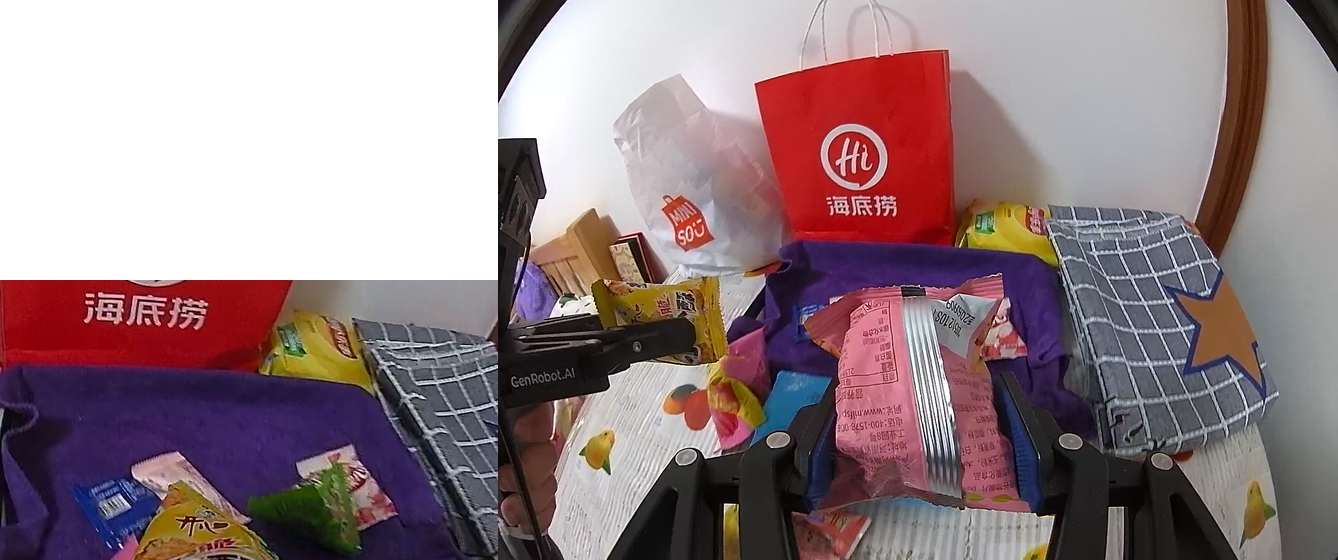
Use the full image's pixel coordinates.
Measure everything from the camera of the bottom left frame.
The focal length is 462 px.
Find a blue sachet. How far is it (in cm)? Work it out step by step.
Position in the image: (116, 505)
Endpoints: (90, 524), (143, 484)
Span in the image = sqrt((143 - 90)**2 + (524 - 484)**2) = 66 px
True span ~ 4.5 cm
Depth = focal length * true span / span in the image = 462 * 4.5 / 66 = 31.5 cm
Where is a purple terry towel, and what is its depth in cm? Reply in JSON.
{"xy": [219, 431], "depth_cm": 38.6}
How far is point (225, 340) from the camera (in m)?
0.368
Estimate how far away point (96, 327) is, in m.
0.334
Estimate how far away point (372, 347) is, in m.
0.433
